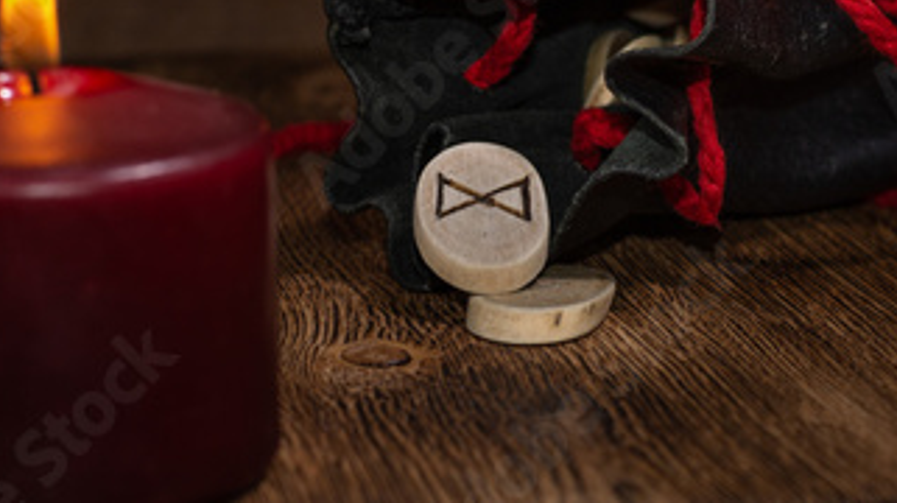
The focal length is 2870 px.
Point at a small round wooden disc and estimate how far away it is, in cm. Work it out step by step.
Location: (546, 308)
Edge pixels: (468, 328), (616, 289)
Apparent size = √((616 - 468)² + (328 - 289)²) = 153 px
Physical size ≈ 2.5 cm
Depth = focal length · physical size / apparent size = 2870 · 2.5 / 153 = 46.9 cm
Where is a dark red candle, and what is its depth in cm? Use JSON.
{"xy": [57, 292], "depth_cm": 39.5}
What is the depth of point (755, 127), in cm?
51.4
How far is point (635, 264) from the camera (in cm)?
50.5
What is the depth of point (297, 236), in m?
0.517
